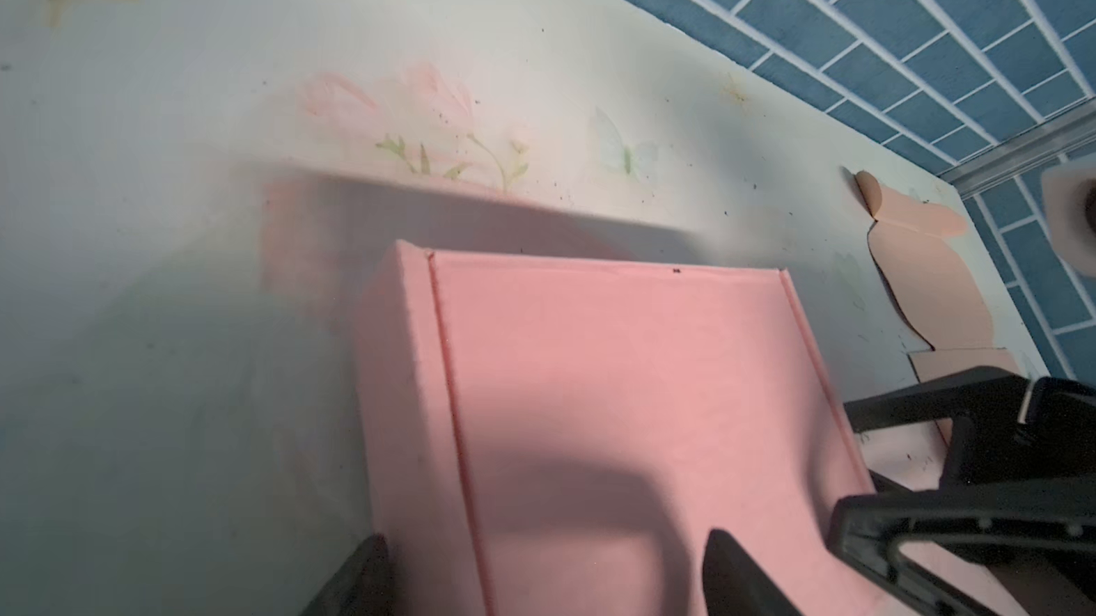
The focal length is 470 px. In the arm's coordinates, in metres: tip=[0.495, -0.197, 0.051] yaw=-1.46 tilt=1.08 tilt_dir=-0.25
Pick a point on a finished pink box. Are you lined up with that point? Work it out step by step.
Finished pink box: pixel (601, 411)
Going straight down, the gripper lands at: (540, 555)
Gap right in the picture: about 0.010 m
Gap up in the picture: about 0.026 m
Picture right, in the arm's axes = (cos(yaw), sin(yaw)) = (cos(-1.46), sin(-1.46)) = (0.111, -0.994)
Picture up, in the arm's axes = (-sin(yaw), cos(yaw)) = (0.994, 0.111)
Move = gap right * picture right + gap up * picture up = 0.010 * (0.111, -0.994) + 0.026 * (0.994, 0.111) = (0.027, -0.007) m
New position = tip + move = (0.495, -0.197) + (0.027, -0.007) = (0.522, -0.204) m
Distance to move = sqrt(0.027^2 + (-0.007)^2) = 0.028 m
Lined up (within 0.02 m)? 0.028 >= 0.02, so no
